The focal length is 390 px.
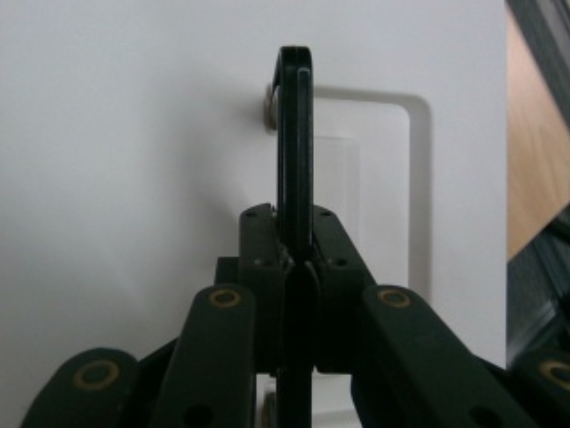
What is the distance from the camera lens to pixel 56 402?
0.161 ft

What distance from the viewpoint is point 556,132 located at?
14.00 inches

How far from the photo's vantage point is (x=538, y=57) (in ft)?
4.541

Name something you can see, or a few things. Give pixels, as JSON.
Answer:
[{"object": "lid", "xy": [125, 179]}]

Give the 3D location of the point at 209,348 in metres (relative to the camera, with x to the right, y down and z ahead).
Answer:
(-0.012, 0.021, 0.060)

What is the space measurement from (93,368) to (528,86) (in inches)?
15.65

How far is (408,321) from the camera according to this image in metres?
0.068

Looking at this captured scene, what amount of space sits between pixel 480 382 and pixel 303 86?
0.218 ft

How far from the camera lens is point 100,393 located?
5.1 centimetres

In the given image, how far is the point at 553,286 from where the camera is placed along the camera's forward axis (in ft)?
4.472

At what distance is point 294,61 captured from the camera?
3.51 inches

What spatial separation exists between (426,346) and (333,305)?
22 millimetres

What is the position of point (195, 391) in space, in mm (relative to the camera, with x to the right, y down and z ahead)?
(-12, 24, 51)

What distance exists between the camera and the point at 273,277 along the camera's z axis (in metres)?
0.080

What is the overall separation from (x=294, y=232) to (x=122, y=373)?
48 mm
